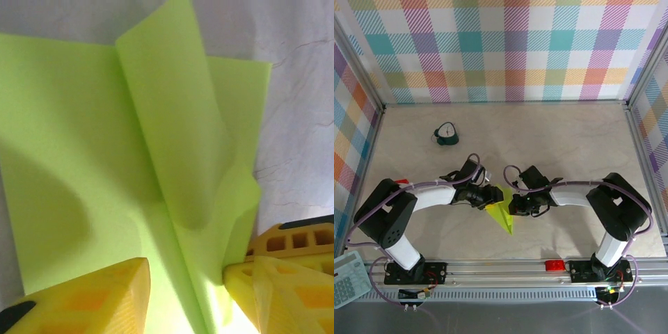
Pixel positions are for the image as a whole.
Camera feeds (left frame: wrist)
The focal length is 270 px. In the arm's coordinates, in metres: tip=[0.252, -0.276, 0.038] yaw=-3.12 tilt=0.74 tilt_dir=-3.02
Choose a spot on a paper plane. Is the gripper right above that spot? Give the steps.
Paper plane: at (83, 139)
Where the gripper would land: (163, 242)
Gap right in the image ≈ -0.024 m
Gap up in the image ≈ 0.047 m
Image right, in the arm's axes = (cos(yaw), sin(yaw)) = (cos(-3.12), sin(-3.12)) = (-1.000, -0.022)
Image up, in the arm's axes = (-sin(yaw), cos(yaw)) = (0.022, -1.000)
Move = gap right × image right + gap up × image up = -0.024 × (-1.000, -0.022) + 0.047 × (0.022, -1.000) = (0.025, -0.046) m
Target = tip + move = (0.252, -0.276) + (0.025, -0.046) = (0.277, -0.322) m
Length of the move = √(0.025² + (-0.046)²) = 0.052 m
Lined up (within 0.02 m)? 0.052 ≥ 0.02, so no
